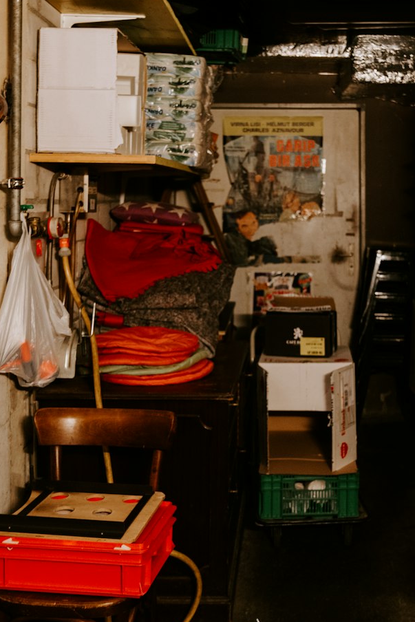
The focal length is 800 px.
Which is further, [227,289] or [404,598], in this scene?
[227,289]

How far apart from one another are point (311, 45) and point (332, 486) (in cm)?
320

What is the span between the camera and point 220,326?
380cm

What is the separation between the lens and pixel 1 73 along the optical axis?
8.49 feet

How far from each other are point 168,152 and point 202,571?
169 centimetres

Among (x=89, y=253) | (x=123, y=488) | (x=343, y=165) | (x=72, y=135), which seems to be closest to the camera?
(x=123, y=488)

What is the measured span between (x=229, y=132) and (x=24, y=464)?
3295 millimetres

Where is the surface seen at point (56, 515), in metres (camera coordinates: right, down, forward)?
(-0.41, 0.56, 2.20)

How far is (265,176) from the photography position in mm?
5536

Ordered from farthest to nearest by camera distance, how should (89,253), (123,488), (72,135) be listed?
(89,253) → (72,135) → (123,488)

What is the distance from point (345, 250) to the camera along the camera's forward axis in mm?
5561

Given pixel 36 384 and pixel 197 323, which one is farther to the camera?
pixel 197 323

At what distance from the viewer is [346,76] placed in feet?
17.9

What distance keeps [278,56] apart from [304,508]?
10.7 feet

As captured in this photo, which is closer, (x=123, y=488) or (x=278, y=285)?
(x=123, y=488)

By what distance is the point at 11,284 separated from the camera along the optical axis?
2612 millimetres

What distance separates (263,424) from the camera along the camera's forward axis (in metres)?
3.53

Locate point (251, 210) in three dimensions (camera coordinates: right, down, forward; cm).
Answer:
(31, -70, 557)

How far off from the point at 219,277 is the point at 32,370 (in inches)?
46.0

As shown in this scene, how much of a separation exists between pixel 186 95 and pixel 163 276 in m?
0.76

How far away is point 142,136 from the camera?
10.5 feet

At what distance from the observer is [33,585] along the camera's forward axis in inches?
81.6

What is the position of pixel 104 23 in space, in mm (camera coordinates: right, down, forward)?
(-393, -1112, 3166)
